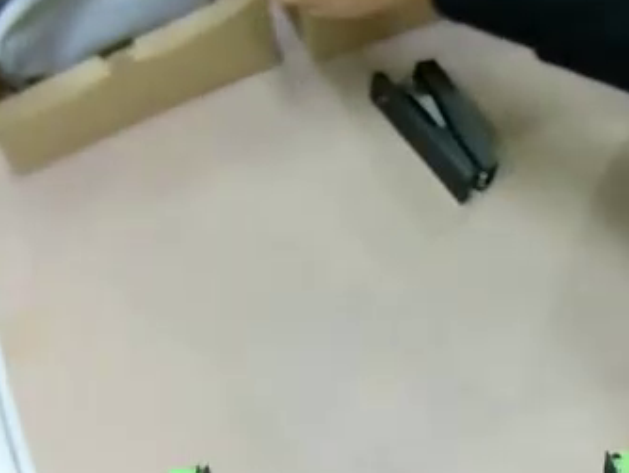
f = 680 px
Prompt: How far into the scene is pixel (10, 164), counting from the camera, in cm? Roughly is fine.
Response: around 53 centimeters

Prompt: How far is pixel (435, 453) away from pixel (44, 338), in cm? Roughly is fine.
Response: around 29 centimeters

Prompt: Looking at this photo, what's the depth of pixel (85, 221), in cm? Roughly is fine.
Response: around 52 centimeters

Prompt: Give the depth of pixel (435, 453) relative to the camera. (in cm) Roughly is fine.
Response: around 42 centimeters

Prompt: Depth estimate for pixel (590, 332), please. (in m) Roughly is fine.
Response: around 0.44 meters

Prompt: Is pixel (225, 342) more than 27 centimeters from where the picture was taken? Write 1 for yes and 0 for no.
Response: 1

